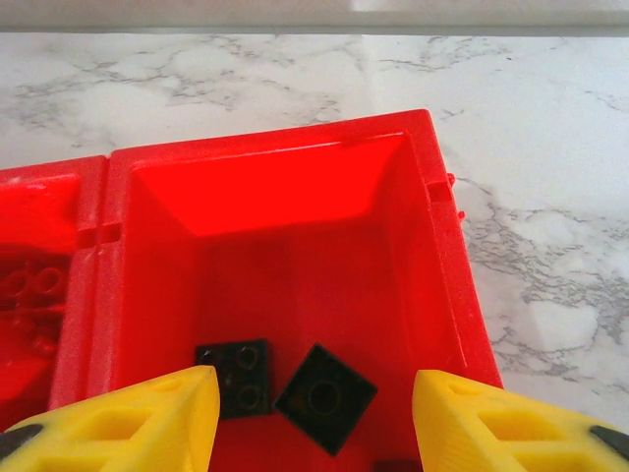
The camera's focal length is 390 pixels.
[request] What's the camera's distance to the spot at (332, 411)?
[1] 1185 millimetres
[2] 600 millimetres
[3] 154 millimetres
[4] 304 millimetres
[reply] [3]
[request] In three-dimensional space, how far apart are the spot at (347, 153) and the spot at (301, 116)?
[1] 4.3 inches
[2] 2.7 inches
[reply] [1]
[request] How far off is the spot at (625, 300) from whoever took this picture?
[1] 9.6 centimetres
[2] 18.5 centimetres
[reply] [2]
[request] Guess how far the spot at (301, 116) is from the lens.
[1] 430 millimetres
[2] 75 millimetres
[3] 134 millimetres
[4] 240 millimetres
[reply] [4]
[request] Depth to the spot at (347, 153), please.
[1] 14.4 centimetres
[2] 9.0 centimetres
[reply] [1]
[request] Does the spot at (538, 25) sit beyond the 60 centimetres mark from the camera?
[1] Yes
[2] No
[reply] [2]
